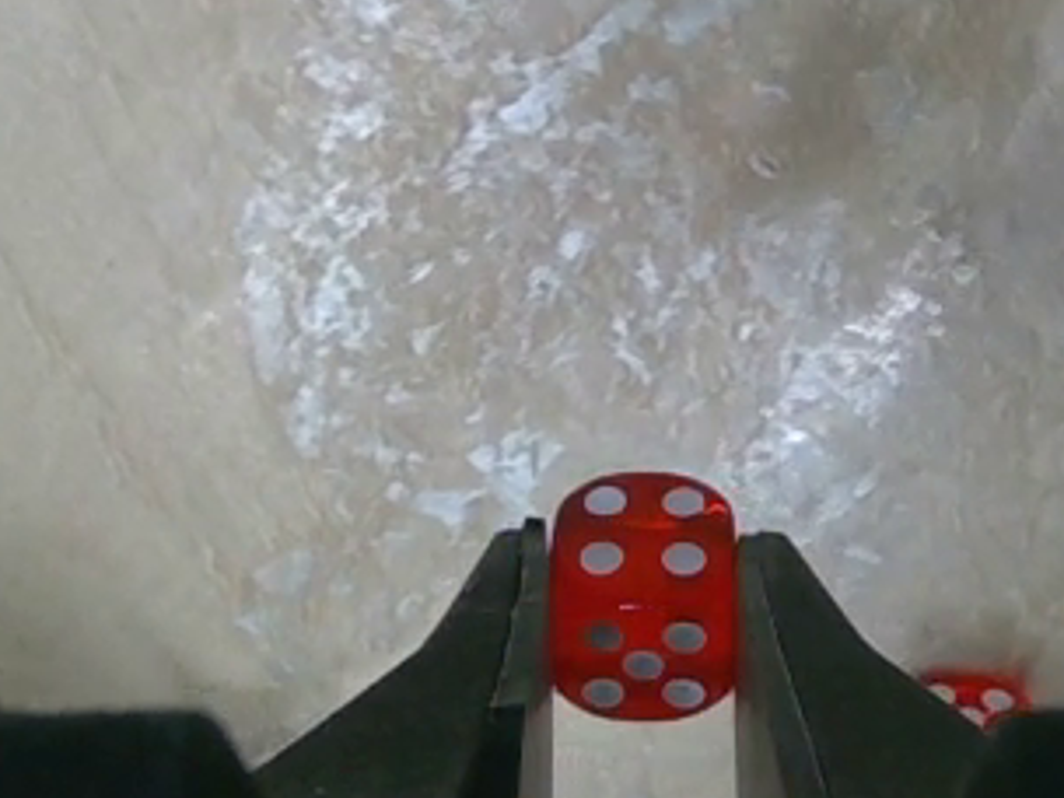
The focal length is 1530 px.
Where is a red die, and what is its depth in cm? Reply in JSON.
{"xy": [642, 589], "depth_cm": 13.7}
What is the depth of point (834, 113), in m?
0.18
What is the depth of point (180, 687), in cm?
22.9
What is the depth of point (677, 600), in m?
0.14
